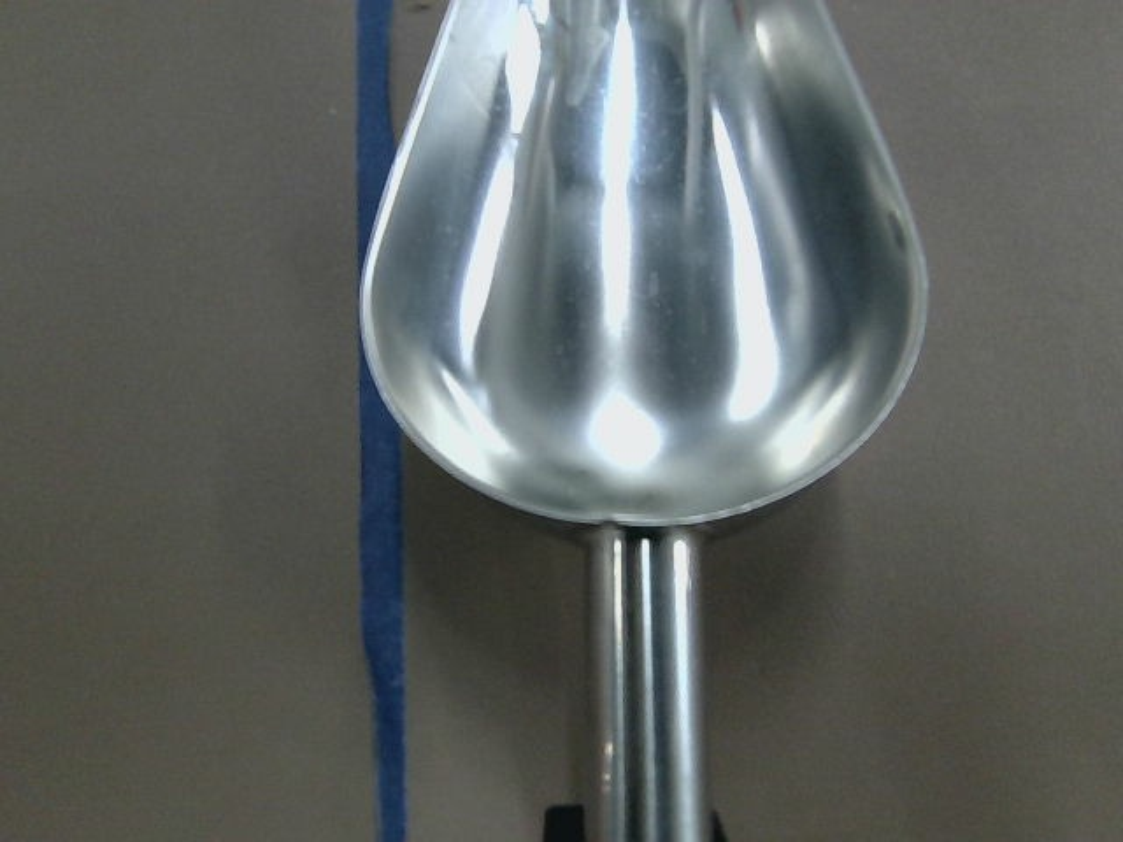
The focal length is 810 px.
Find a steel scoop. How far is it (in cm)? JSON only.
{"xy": [644, 288], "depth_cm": 17.2}
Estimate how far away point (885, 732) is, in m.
0.170
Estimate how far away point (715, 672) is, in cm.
17.4
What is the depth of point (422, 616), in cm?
18.0
